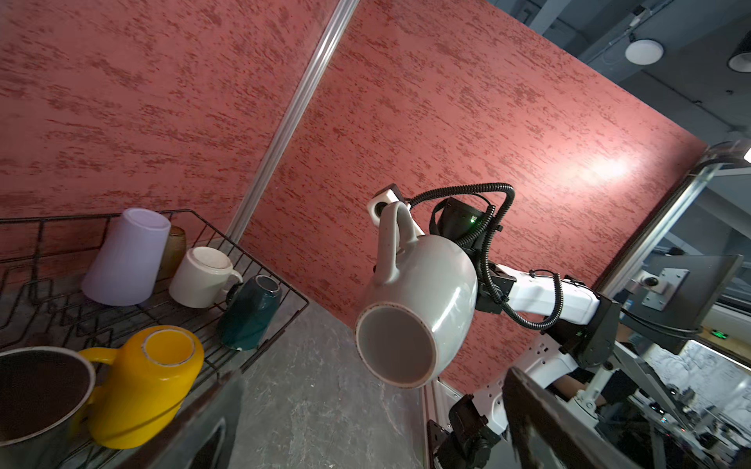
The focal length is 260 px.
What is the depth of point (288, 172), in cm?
84.2
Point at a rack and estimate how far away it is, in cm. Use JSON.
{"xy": [74, 241], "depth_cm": 43.8}
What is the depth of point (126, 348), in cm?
27.6
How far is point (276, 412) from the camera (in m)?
0.448
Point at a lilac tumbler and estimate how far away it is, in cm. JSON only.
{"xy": [121, 276], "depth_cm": 39.8}
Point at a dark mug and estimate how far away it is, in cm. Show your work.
Pixel: (254, 298)
Opposite edges: (227, 300), (269, 322)
Apparent size = sqrt((269 - 227)^2 + (322 - 300)^2) = 47 px
Real size ≈ 8.6 cm
Depth = focal length * real size / apparent size = 260 * 8.6 / 47 = 47.6 cm
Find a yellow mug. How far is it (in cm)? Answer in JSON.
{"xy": [157, 364], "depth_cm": 27.5}
